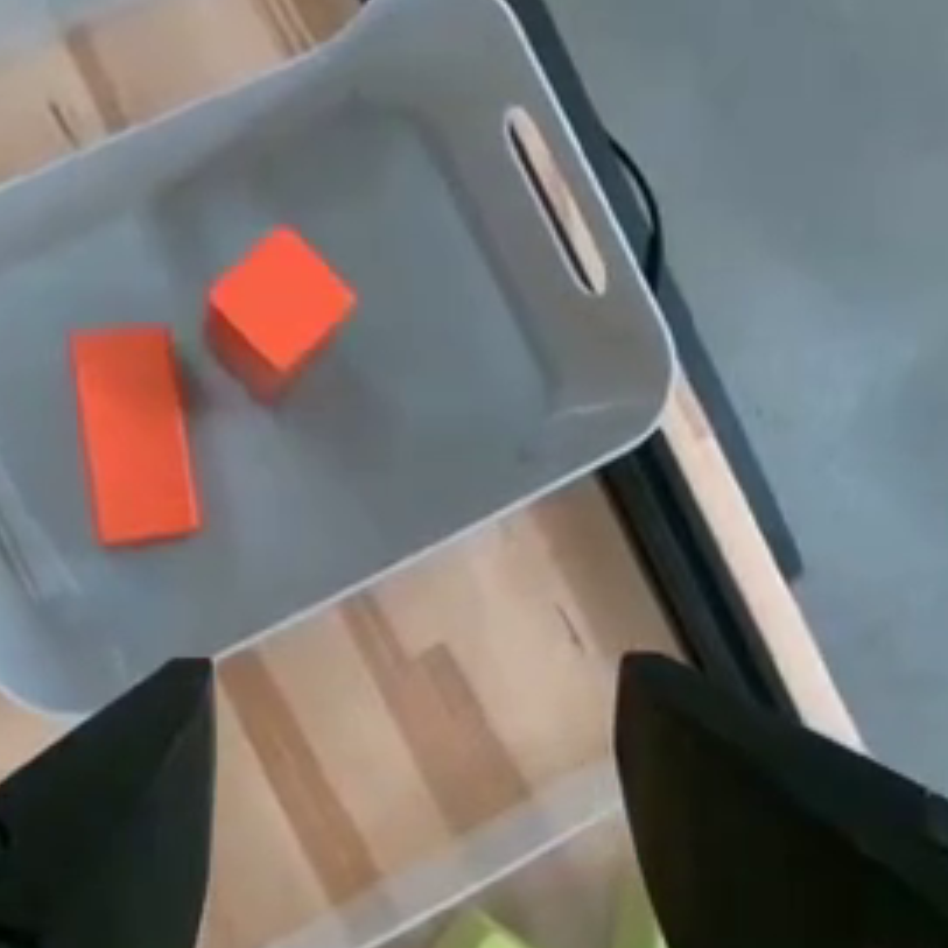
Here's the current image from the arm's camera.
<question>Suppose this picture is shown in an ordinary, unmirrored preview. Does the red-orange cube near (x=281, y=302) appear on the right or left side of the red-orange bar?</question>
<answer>right</answer>
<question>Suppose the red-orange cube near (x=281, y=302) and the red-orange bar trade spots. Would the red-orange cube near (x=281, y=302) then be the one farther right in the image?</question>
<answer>no</answer>
